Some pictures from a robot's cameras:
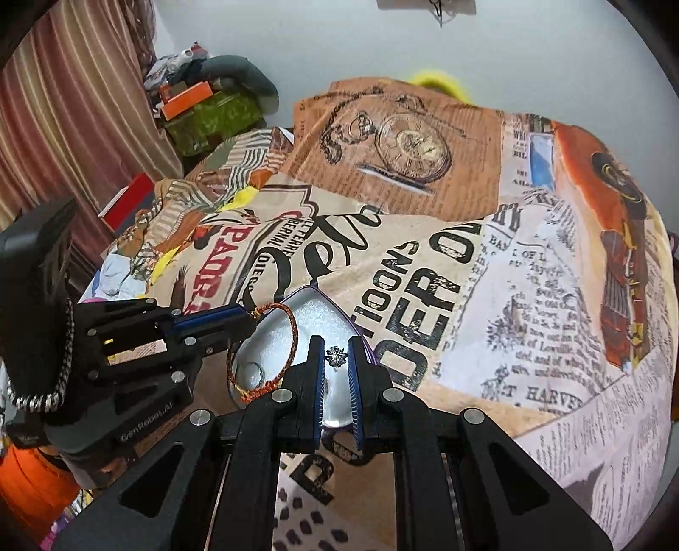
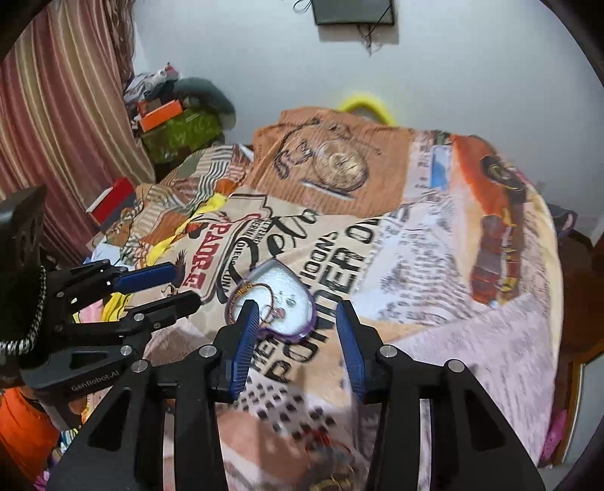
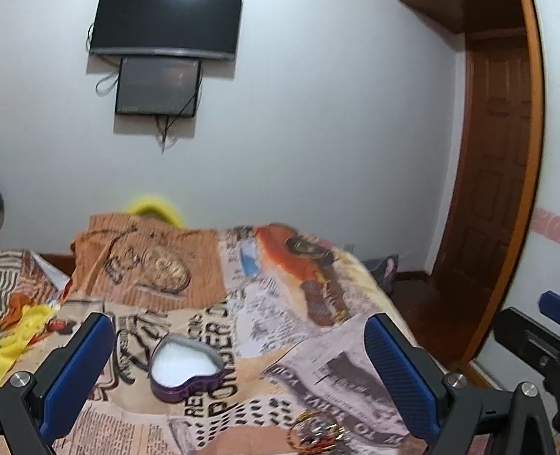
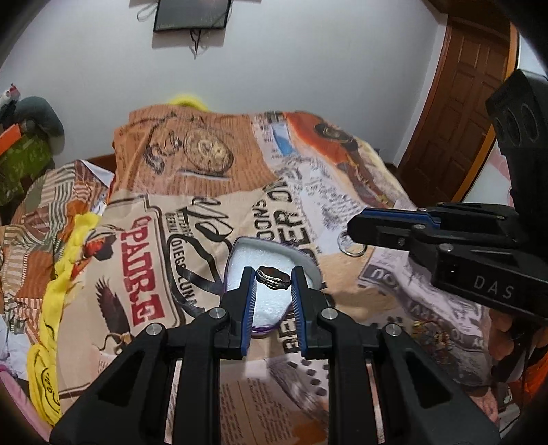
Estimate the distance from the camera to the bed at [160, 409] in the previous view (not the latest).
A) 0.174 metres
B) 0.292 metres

B

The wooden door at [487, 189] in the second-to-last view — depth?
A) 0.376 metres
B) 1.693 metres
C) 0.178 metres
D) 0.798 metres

B

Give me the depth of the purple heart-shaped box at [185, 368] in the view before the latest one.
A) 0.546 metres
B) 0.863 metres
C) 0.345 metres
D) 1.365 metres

C

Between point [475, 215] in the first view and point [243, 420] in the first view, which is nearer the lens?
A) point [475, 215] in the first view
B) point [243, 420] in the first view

B

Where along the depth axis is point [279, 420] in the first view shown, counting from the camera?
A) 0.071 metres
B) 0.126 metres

A

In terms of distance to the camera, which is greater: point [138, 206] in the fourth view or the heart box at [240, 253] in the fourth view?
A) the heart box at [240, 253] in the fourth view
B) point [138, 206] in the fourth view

B

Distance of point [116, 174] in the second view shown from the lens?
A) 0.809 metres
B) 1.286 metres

B

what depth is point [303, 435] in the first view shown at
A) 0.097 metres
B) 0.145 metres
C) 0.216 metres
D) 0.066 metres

D

